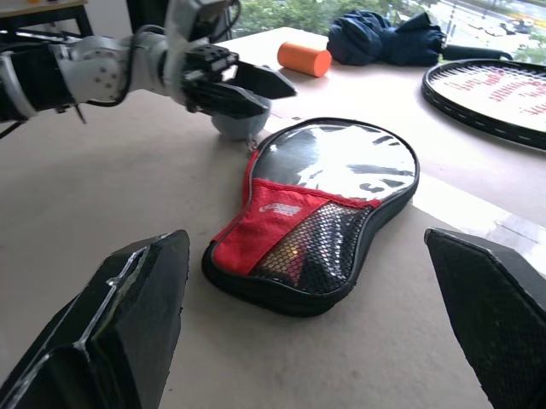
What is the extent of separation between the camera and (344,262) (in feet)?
0.785

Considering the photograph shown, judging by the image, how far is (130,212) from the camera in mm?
326

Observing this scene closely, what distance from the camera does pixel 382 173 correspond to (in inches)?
13.07

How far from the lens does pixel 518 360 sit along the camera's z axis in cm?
6.5

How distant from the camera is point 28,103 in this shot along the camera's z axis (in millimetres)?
331

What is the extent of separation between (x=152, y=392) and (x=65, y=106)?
14.84 inches

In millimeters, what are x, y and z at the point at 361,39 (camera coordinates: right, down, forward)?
(169, -300, 606)

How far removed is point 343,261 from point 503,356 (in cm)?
17.2

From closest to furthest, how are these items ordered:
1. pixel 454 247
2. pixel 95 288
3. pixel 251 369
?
pixel 95 288 < pixel 454 247 < pixel 251 369

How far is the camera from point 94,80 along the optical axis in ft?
1.144

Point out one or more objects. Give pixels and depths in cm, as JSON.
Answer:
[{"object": "grey plush charm", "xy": [237, 129], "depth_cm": 40.8}]

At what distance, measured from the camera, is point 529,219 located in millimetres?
284

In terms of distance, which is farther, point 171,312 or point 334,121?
point 334,121

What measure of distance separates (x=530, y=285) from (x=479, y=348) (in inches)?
0.80

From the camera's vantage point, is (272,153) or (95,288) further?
(272,153)

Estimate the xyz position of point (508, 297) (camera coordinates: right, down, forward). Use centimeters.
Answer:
(4.9, 1.9, 6.7)

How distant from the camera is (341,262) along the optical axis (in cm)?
23.9

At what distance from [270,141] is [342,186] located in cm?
11.4
